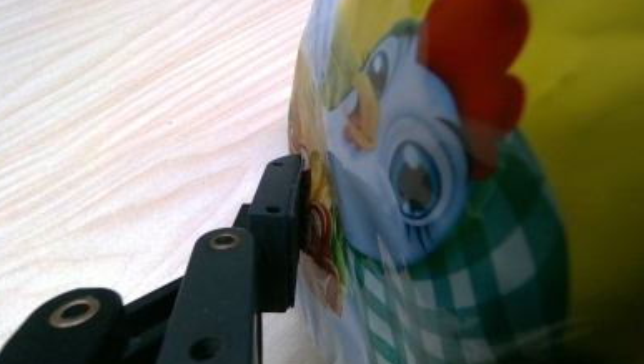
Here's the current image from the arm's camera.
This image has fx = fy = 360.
> Find the distance between the spot at pixel [376, 14] and the camera.
1: 1.1 in 2: 2.3 in
2
> Find the distance between the spot at pixel [491, 196] and the camera.
1: 1.7 in 2: 2.6 in
1
> Length of the straight line joining the spot at pixel [122, 160] and the spot at pixel [376, 14]?
1: 3.5 in 2: 5.7 in
2
> Which is nearer in depth, the spot at pixel [185, 39] or the spot at pixel [122, 160]?
1: the spot at pixel [185, 39] 2: the spot at pixel [122, 160]
2
> From where this photo was taken, how far away is the spot at pixel [212, 216]?
1: 5.8 in 2: 3.7 in 3: 9.2 in 4: 2.3 in
1
> Which is at less depth: the spot at pixel [619, 98] or the spot at pixel [123, 103]?
1: the spot at pixel [123, 103] 2: the spot at pixel [619, 98]
2
> Report the point-to-point distance between the spot at pixel [619, 98] and the spot at pixel [491, 196].
1: 0.6 in 2: 2.5 in 3: 5.1 in 4: 1.3 in
1
